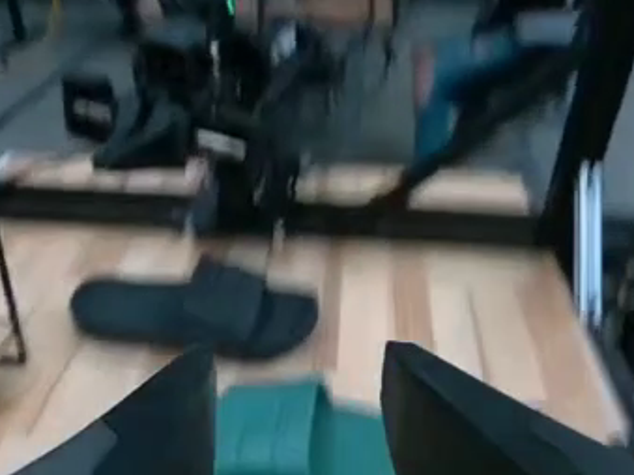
Would the point at (520, 300) be more than 30 centimetres from the camera in this shot? Yes or no? Yes.
Distance of the point at (55, 90) relative to the point at (2, 77) (centimeters)? Digits only. 54.3
How far off is the point at (578, 131) from whoever took this picture (centimeters)? Digits only. 65.0
How far into the scene is the point at (451, 193), counting from the camera (centimeters)? Digits only. 83.7
Would you say the point at (55, 90) is behind the point at (545, 96), depth-wise, from the camera's view? Yes or no? Yes.
